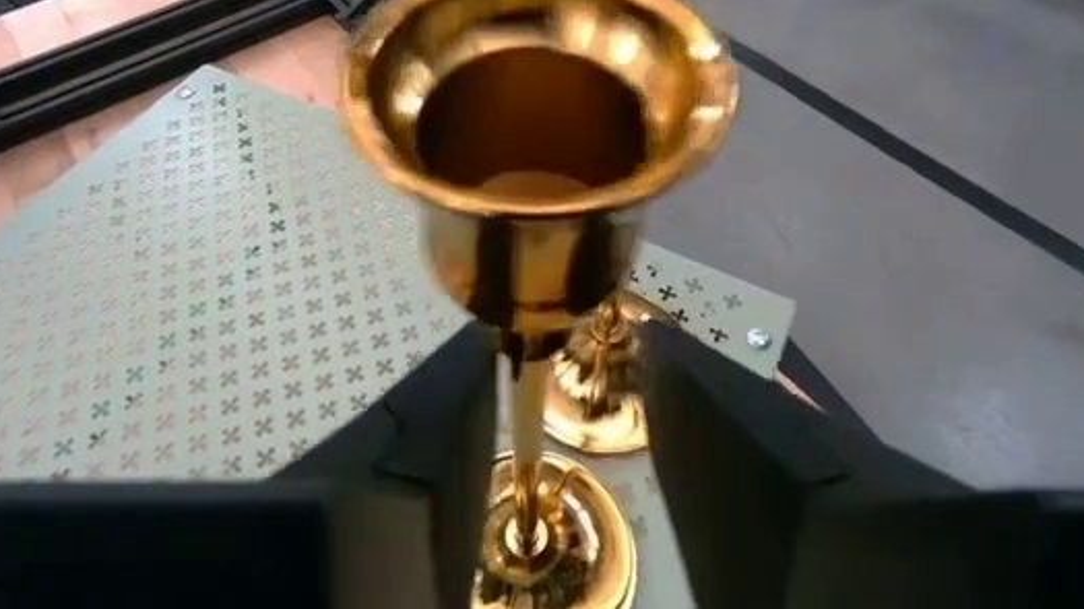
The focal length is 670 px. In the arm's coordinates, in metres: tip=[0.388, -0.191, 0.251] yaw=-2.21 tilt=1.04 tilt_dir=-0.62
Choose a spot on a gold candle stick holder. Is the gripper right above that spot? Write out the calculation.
Gold candle stick holder: at (527, 176)
Going straight down, the gripper lands at: (564, 541)
Gap right in the picture: about -0.008 m
Gap up in the picture: about 0.009 m
Picture right, in the arm's axes = (cos(yaw), sin(yaw)) = (cos(-2.21), sin(-2.21)) = (-0.597, -0.803)
Picture up, in the arm's axes = (-sin(yaw), cos(yaw)) = (0.803, -0.597)
Move = gap right * picture right + gap up * picture up = -0.008 * (-0.597, -0.803) + 0.009 * (0.803, -0.597) = (0.012, 0.001) m
New position = tip + move = (0.388, -0.191) + (0.012, 0.001) = (0.400, -0.190) m
Length of the move = sqrt(0.012^2 + 0.001^2) = 0.012 m
Lined up (within 0.02 m)? 0.012 < 0.02, so yes
